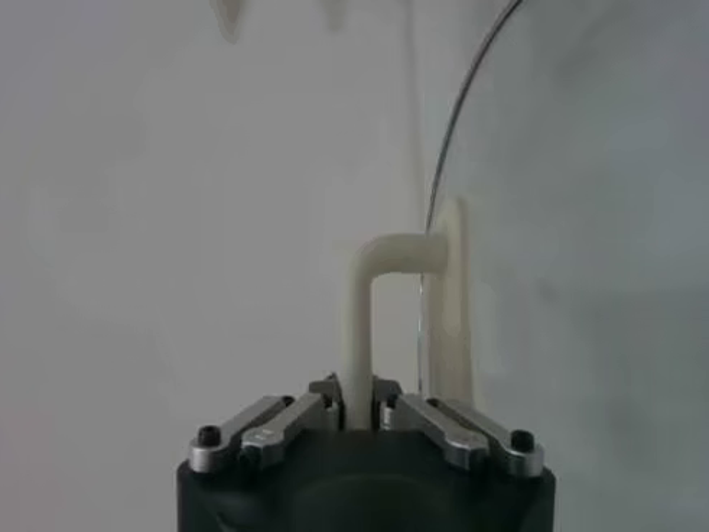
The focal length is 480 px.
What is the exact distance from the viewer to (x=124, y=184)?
1.764 feet

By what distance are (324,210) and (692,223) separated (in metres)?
0.387

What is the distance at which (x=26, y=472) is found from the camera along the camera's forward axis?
49.5 centimetres

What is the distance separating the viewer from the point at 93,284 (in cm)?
52.2

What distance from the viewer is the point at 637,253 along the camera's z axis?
25.3 centimetres

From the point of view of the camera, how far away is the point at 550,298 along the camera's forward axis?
13.26 inches

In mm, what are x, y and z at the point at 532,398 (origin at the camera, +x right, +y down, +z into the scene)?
(136, 101, 369)

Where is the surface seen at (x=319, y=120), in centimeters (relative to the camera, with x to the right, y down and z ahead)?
(-4.2, -17.2, 56.7)

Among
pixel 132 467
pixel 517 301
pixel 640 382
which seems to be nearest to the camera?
pixel 640 382

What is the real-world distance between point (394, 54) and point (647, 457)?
493 millimetres

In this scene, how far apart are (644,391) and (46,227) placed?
1.907ft

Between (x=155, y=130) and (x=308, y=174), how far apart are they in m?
0.186

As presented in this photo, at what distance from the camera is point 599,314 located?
28.7 cm

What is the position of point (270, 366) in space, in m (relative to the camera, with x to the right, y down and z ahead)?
(-0.095, 0.113, 0.531)

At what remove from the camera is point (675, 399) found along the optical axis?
23.4 cm

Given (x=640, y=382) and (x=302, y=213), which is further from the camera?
(x=302, y=213)

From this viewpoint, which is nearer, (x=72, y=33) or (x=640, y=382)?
(x=640, y=382)

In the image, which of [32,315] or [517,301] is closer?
[517,301]

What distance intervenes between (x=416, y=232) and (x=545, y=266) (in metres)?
0.235

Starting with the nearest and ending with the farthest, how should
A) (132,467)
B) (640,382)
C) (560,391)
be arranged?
1. (640,382)
2. (560,391)
3. (132,467)

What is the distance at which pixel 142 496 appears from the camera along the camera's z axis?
50.4 cm

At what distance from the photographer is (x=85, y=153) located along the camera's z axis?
0.538m

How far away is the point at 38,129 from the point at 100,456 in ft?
1.245
